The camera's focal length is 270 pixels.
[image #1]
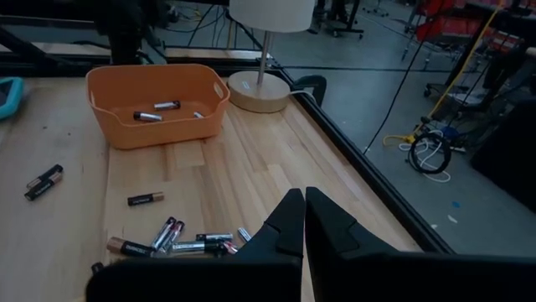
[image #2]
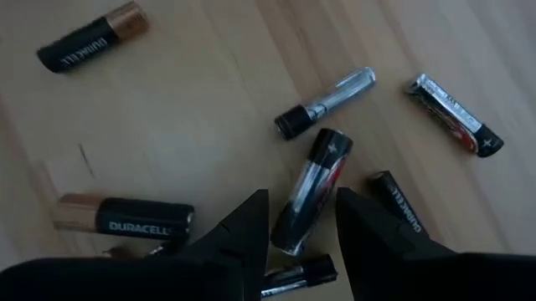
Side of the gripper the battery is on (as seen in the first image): left
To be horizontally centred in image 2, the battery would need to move left.
